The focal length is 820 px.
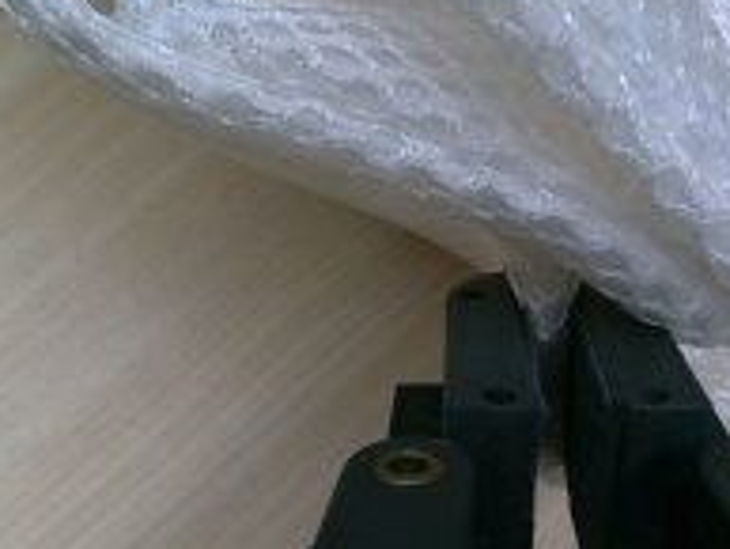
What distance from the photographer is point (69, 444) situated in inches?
5.99

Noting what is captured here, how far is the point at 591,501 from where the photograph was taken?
0.083 meters

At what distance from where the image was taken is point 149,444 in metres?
0.152

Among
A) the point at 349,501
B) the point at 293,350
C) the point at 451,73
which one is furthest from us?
the point at 293,350

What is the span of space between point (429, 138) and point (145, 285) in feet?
0.261

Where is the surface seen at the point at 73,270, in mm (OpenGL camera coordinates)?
(-54, 0, -163)

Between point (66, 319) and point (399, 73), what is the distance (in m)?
0.089

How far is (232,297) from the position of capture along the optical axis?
161 mm

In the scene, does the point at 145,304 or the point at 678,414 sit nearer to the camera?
the point at 678,414

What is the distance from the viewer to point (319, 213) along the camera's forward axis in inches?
6.55

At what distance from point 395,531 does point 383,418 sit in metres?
0.087

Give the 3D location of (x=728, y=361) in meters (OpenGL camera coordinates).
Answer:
(0.065, -0.015, -0.139)

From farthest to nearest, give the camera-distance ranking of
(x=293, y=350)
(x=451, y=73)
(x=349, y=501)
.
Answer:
(x=293, y=350), (x=451, y=73), (x=349, y=501)

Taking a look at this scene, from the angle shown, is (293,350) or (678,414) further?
(293,350)

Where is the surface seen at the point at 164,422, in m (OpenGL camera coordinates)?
(-0.036, -0.027, -0.153)

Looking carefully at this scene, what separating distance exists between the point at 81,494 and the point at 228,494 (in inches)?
0.99

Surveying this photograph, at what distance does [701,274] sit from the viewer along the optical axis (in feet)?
0.311

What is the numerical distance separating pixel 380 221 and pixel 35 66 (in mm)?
76

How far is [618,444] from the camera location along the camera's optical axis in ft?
0.254

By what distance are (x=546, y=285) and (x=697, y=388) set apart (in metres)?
0.030

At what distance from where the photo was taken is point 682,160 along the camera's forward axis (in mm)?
90

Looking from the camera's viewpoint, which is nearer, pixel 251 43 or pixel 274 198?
pixel 251 43

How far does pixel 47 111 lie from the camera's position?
6.88 inches
